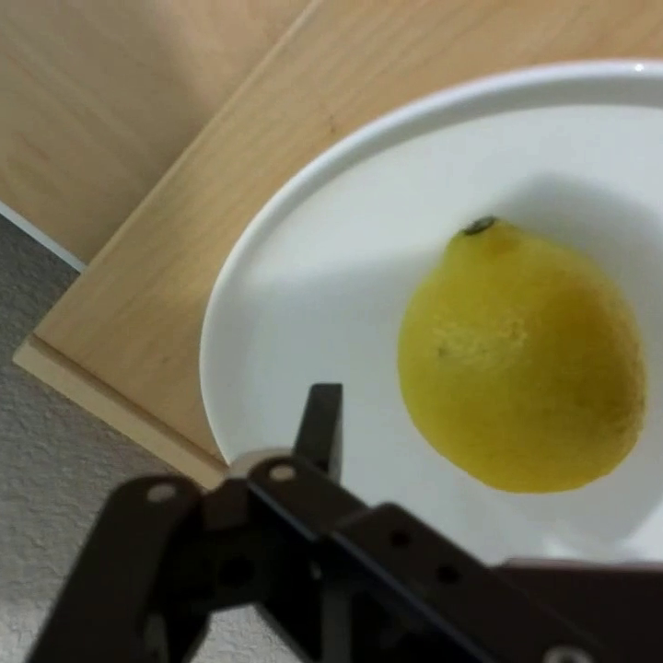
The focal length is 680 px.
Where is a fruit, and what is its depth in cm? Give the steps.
Location: (524, 367)
Opposite edges: (416, 288), (636, 441)
Size in the image = √((636 - 416)² + (441 - 288)²) = 268 px
True size ≈ 7.4 cm
Distance from the camera = focal length × true size / size in the image = 680 × 7.4 / 268 = 18.8 cm
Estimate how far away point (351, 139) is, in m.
0.18
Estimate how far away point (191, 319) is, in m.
0.25
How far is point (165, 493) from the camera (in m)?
0.10
